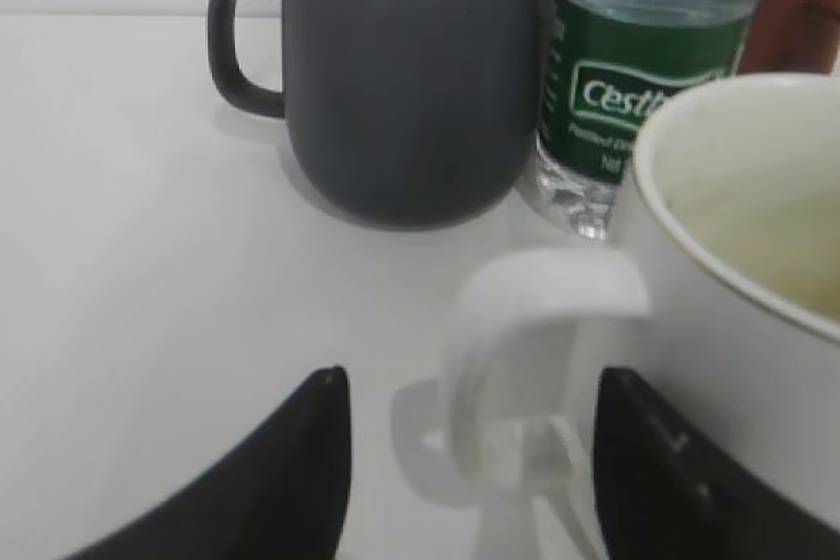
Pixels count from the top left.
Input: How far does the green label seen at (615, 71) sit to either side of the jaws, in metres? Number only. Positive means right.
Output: 0.043
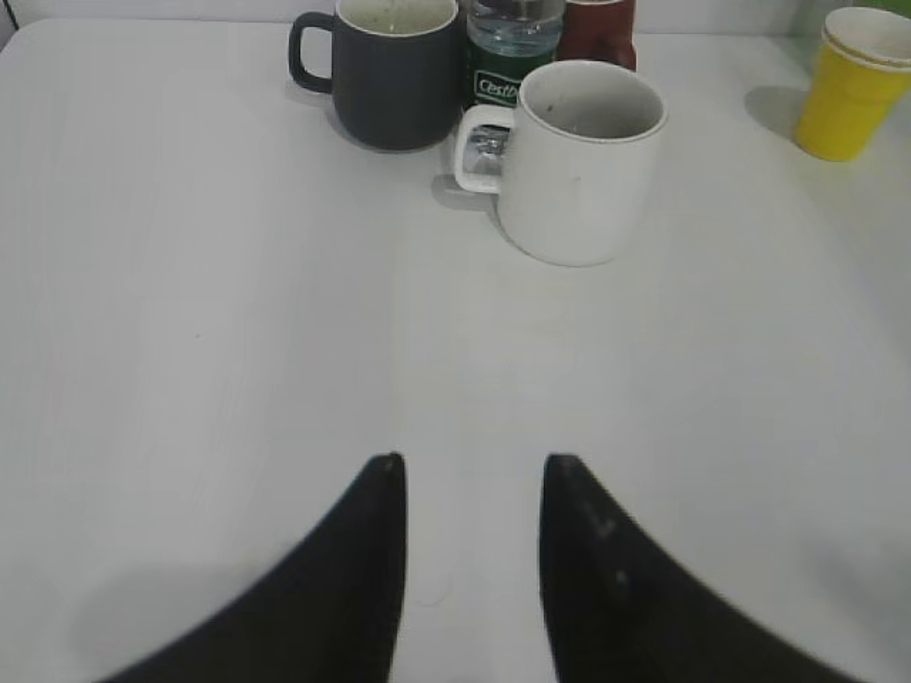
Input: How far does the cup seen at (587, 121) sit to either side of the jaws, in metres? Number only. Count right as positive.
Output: 0.076
